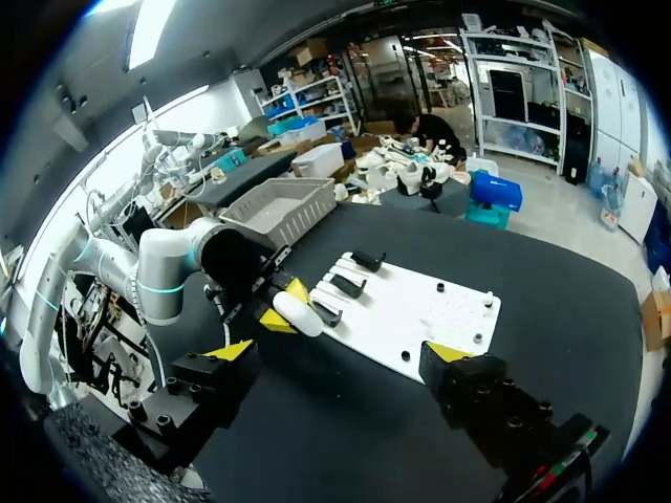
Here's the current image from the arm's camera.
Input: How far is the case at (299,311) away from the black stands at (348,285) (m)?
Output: 0.156 m
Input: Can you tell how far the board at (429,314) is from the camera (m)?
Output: 0.291 m
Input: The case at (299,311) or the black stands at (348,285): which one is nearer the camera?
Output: the case
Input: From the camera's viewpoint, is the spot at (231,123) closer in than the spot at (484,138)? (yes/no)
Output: no
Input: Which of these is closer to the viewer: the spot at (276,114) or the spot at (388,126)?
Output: the spot at (388,126)
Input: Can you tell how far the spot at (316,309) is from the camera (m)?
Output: 0.326 m
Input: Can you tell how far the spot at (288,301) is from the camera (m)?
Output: 0.204 m
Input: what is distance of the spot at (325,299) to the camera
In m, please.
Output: 0.370 m
